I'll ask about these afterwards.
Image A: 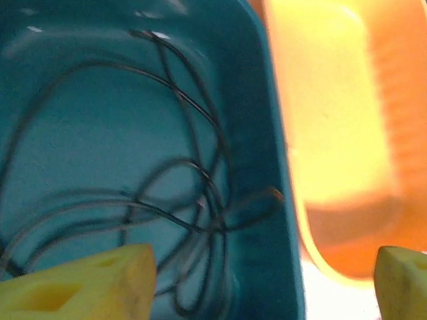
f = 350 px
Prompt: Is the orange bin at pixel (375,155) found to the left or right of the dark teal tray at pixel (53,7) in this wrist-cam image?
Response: right

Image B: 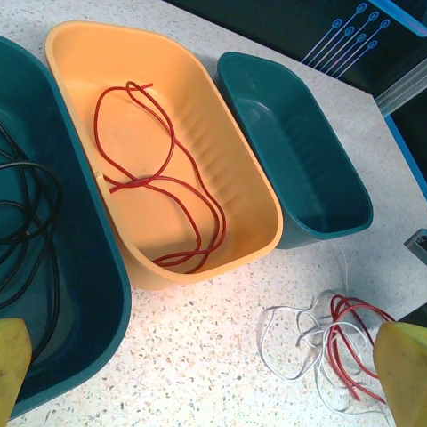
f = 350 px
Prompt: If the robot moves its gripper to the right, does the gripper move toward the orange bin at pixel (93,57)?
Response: no

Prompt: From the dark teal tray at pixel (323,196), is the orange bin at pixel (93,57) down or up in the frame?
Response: up

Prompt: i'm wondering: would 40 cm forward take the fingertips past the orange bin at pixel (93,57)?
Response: yes

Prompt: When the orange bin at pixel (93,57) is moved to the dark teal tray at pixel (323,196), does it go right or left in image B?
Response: right

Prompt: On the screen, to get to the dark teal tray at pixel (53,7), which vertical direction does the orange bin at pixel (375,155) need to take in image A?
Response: up

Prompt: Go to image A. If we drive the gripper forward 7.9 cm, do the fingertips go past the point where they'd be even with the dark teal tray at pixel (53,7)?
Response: no

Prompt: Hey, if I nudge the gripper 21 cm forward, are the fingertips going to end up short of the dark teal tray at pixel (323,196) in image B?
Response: yes

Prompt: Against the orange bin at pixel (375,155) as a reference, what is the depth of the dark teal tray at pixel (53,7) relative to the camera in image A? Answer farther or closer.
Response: closer

